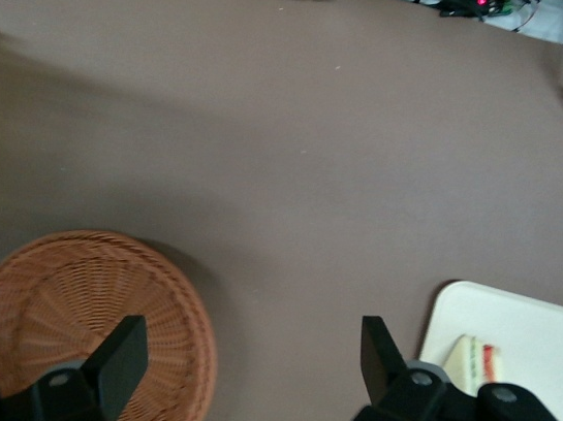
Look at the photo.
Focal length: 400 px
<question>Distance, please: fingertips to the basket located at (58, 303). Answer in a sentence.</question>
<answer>The basket located at (58, 303) sits 42.9 cm from the gripper's fingertips.</answer>
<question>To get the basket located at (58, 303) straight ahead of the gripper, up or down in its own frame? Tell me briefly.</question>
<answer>Go down.</answer>
